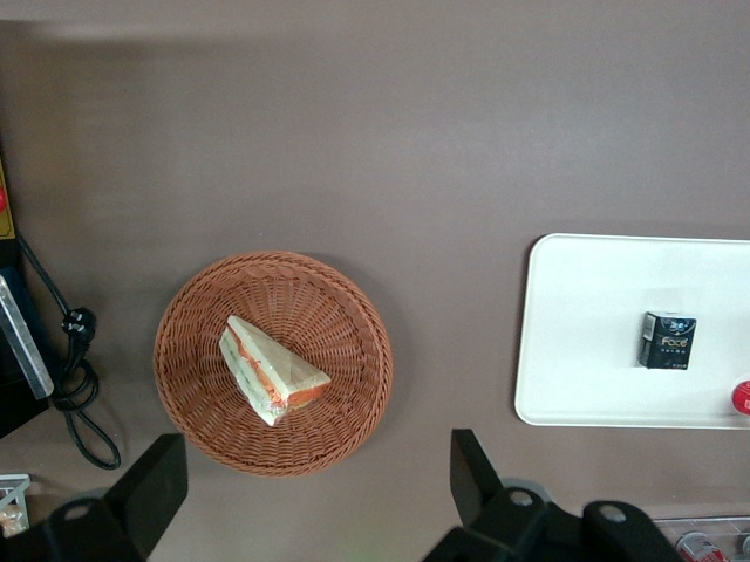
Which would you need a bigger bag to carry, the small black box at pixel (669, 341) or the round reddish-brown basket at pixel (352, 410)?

the round reddish-brown basket

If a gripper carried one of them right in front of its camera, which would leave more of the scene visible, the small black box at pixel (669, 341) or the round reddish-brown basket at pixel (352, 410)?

the small black box

